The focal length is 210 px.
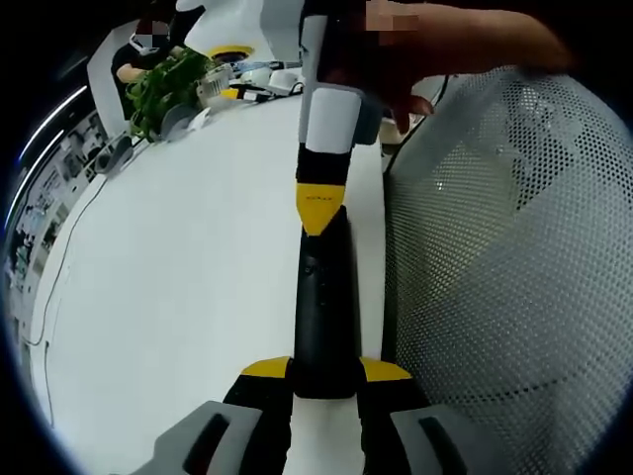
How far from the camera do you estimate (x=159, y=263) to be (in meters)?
0.164

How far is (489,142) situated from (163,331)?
0.279 metres

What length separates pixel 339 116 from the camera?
76 millimetres

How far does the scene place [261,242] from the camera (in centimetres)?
17.2

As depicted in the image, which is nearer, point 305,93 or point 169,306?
point 305,93

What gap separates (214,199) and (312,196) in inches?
6.16

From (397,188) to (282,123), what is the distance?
10.46 inches

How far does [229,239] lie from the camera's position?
17.6 centimetres

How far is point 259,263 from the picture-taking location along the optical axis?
0.528 ft

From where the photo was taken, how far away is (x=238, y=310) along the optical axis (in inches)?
5.50

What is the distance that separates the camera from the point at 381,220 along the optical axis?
181 millimetres

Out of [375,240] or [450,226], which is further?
[375,240]

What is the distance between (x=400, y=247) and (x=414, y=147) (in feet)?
0.325

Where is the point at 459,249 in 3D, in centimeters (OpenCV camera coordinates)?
(8.0, -0.1, 10.7)

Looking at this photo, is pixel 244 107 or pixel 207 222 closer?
pixel 207 222

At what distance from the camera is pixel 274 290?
148mm

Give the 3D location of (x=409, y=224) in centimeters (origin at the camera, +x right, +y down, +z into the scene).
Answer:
(6.6, -2.2, 15.6)

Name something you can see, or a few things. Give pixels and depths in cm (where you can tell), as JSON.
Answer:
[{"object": "green plant", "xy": [163, 85]}, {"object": "white table", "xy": [177, 278], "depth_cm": 15.5}, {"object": "long black remote", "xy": [320, 297], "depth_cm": 13.1}]
